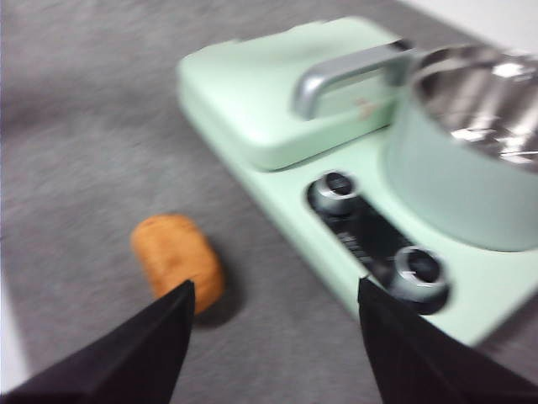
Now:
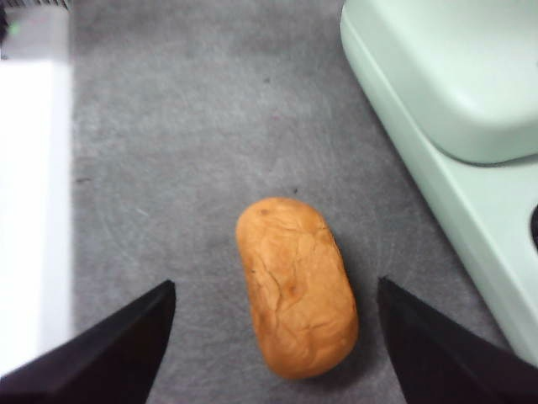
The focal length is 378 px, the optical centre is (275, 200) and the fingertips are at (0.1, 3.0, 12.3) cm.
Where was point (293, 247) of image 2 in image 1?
[171, 238]
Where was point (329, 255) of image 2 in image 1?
[195, 237]
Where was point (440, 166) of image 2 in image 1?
[256, 176]
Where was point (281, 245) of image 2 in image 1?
[162, 238]
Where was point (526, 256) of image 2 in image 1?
[302, 214]
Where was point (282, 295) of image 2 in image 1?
[167, 265]
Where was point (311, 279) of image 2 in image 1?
[185, 252]
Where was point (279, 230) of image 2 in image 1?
[160, 230]
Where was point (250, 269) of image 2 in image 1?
[144, 257]
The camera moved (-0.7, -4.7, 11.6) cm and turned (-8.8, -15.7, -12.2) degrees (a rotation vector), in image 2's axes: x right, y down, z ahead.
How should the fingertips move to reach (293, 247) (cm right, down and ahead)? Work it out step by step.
In image 1: (171, 238)
Lens distortion: small
With the camera's turn undone = (171, 238) rotated by (8.8, 15.7, 12.2) degrees = (277, 168)
Shift in y = 168 - 247 = -79 px
Pixels from centre = 168 - 200 = -32 px
Depth = (focal length * move down - pixels from centre * move ahead) / shift = (378 * (-4.7) - (-32) * 11.6) / (-79) = (-1776.6 - (-371.2)) / (-79) = -1405.4 / (-79) = 17.8 cm
Right of the camera = (x - centre x) * depth / focal length = (293 - 275) * 17.8 / 378 = 0.8 cm
Down from the camera = (y - centre y) * depth / focal length = (247 - 200) * 17.8 / 378 = 2.2 cm
Offset = (right, down, depth) - fingertips = (0.8, 2.2, 17.8) - (0.1, 3.0, 12.3) = (0.7, -0.8, 5.5) cm
If I closed now, would that point be between the fingertips? no
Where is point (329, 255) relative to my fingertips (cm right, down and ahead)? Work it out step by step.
In image 1: (195, 237)
Lens distortion: small
With the camera's turn undone = (195, 237) rotated by (8.8, 15.7, 12.2) degrees = (300, 172)
Shift in y = 172 - 255 = -83 px
Pixels from centre = 172 - 200 = -28 px
Depth = (focal length * move down - pixels from centre * move ahead) / shift = (378 * (-4.7) - (-28) * 11.6) / (-83) = (-1776.6 - (-324.8)) / (-83) = -1451.8 / (-83) = 17.5 cm
Right of the camera = (x - centre x) * depth / focal length = (329 - 275) * 17.5 / 378 = 2.5 cm
Down from the camera = (y - centre y) * depth / focal length = (255 - 200) * 17.5 / 378 = 2.5 cm
Offset = (right, down, depth) - fingertips = (2.5, 2.5, 17.5) - (0.1, 3.0, 12.3) = (2.4, -0.5, 5.2) cm
If I closed now, would that point be between the fingertips? no
